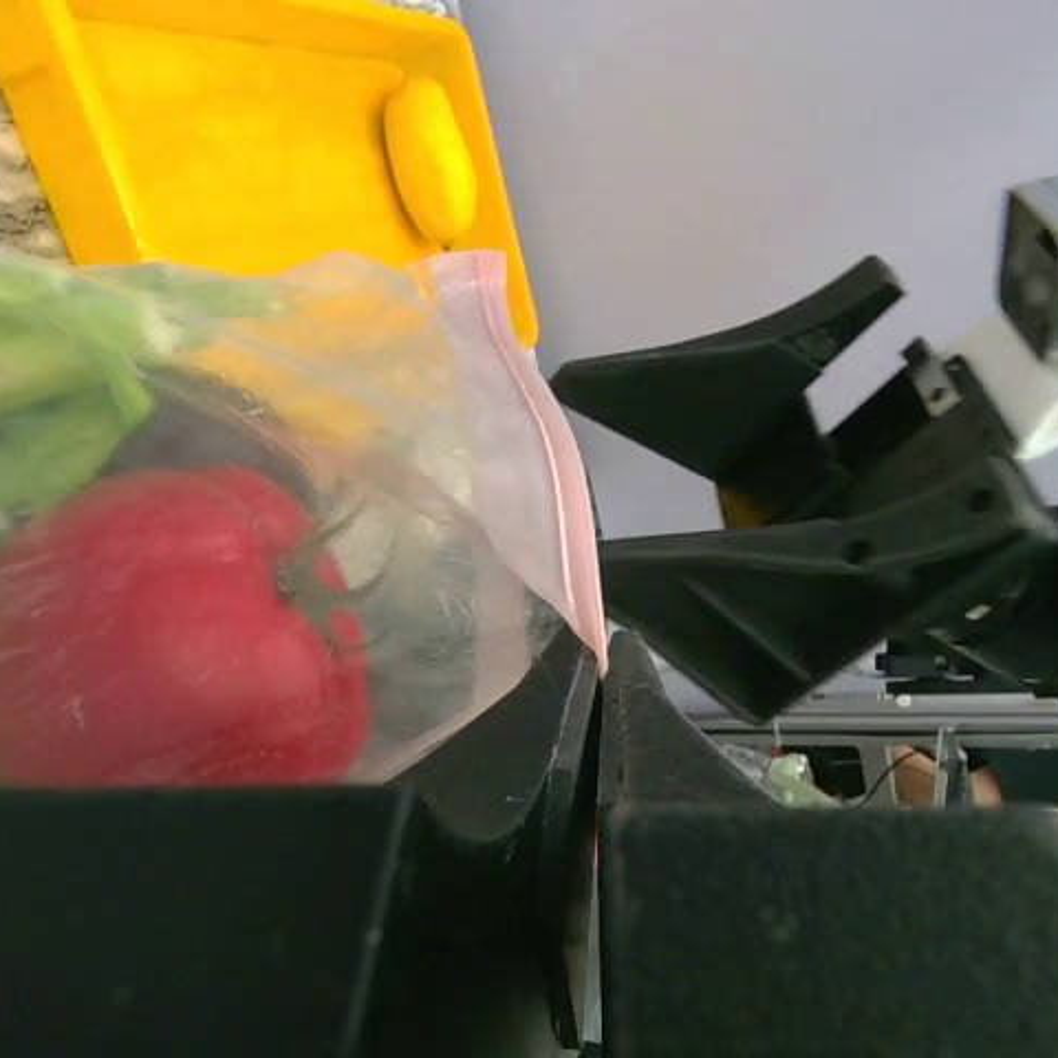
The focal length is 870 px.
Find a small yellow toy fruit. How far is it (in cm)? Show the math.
Location: (428, 157)
Endpoints: (393, 173), (469, 148)
Span in the image = √((469 − 393)² + (173 − 148)²) = 80 px
Actual span ≈ 6.1 cm
Distance = focal length × actual span / span in the image = 870 × 6.1 / 80 = 66.3 cm
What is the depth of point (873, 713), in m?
0.895
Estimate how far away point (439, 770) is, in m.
0.082
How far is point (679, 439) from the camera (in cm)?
31.6
